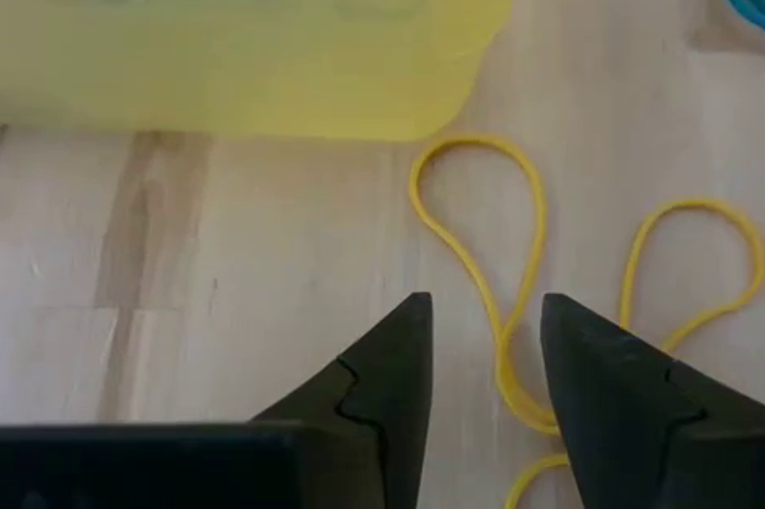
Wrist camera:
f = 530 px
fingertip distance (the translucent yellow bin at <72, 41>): 10.0 cm
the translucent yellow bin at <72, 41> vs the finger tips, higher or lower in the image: higher
